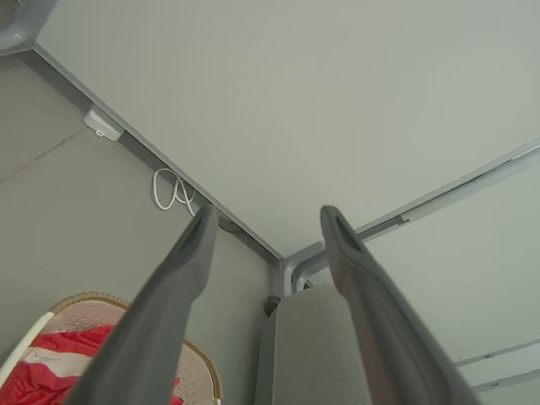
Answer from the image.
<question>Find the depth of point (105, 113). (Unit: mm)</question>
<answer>Point (105, 113) sits about 700 mm away.</answer>
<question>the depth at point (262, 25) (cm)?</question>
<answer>It's about 54.9 cm away.</answer>
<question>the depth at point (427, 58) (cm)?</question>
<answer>56.6 cm from the camera.</answer>
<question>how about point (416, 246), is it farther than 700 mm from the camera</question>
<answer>Yes</answer>
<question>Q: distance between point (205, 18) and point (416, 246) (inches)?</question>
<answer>Best guess: 35.2 in.</answer>
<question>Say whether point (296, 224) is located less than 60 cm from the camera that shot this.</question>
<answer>No</answer>
